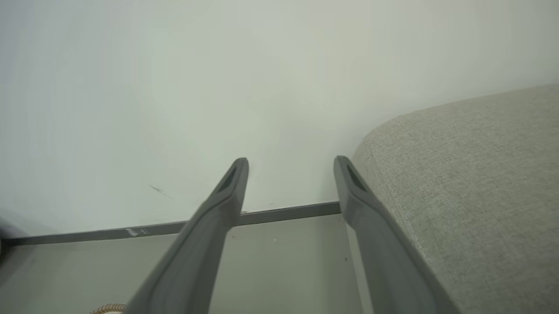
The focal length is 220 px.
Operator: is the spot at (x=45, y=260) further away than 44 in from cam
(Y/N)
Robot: N.
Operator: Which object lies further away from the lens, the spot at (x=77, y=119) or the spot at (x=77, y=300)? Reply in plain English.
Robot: I'd go with the spot at (x=77, y=300).
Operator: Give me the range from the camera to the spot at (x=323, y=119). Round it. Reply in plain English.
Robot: 16 in or so.
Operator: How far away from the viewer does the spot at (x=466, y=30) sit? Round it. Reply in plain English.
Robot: Estimated at 11 in.
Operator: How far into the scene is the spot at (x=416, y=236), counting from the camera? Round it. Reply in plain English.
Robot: The spot at (x=416, y=236) sits about 6 in away.
